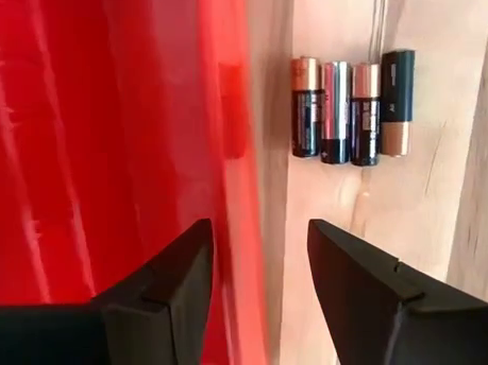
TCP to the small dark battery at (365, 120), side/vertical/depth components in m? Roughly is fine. 0.05 meters right, 0.02 meters up, 0.07 meters forward
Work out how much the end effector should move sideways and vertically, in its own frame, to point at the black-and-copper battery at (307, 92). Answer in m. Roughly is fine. 0.03 meters right, 0.03 meters up
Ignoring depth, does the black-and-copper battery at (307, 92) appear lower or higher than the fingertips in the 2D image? higher
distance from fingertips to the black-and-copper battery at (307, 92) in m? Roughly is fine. 0.09 meters
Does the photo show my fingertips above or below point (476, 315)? above
